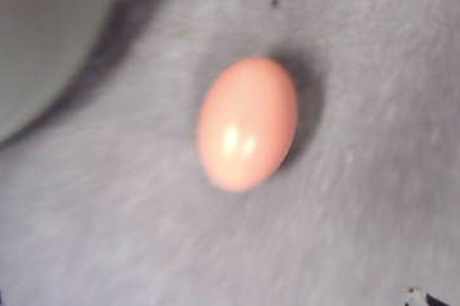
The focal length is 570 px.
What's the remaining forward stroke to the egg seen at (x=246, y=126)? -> ~4.9 in
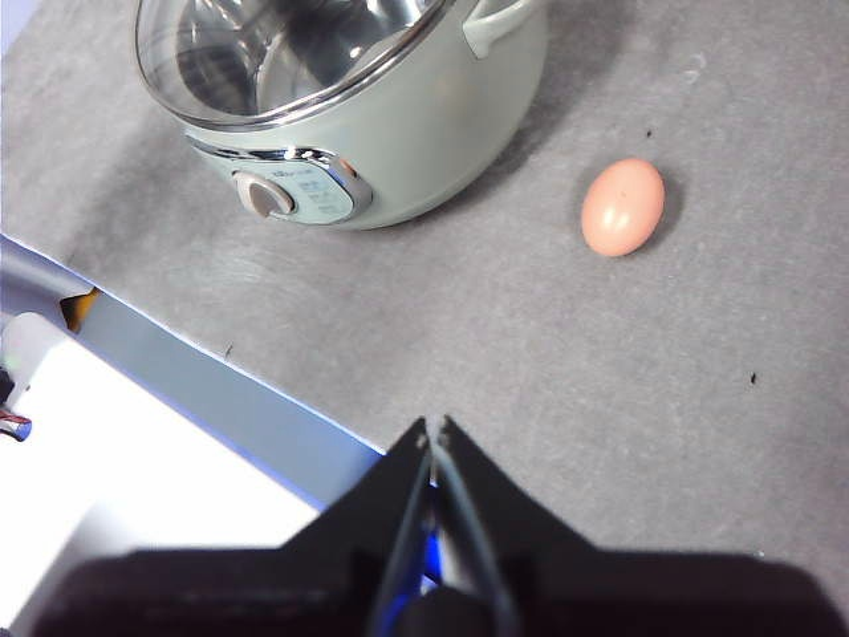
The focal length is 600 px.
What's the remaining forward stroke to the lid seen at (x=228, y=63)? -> ~14.1 in
